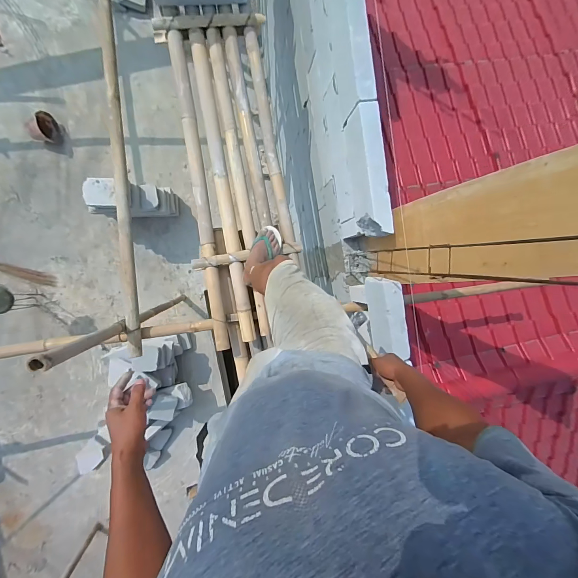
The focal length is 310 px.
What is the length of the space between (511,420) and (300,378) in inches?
87.79

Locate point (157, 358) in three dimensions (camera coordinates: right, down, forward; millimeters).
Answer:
(-1025, 541, 2454)

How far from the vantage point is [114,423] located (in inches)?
21.89

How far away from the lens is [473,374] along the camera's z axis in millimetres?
1960

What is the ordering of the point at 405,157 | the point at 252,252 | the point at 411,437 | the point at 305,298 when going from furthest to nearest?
the point at 405,157 > the point at 252,252 > the point at 305,298 > the point at 411,437

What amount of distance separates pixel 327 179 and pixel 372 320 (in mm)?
739

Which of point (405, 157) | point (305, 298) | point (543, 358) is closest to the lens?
point (305, 298)

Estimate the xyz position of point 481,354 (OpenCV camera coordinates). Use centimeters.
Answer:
(123.2, 41.8, 201.2)

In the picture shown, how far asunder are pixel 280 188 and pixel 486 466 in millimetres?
1234

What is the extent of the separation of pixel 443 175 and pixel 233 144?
5.483 feet

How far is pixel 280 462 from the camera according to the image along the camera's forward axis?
0.29m

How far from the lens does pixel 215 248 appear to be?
1.36 metres

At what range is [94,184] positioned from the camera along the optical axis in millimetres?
2193

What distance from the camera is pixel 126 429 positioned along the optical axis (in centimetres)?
54.8

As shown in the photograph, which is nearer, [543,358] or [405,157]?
[543,358]

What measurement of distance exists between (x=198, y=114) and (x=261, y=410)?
1296 mm

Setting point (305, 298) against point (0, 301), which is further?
point (0, 301)

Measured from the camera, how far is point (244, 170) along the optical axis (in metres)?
1.32

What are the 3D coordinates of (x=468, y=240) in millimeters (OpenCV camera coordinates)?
(556, -151, 973)

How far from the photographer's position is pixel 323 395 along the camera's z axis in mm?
413

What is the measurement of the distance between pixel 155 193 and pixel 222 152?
138.5cm

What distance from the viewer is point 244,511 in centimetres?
25.1
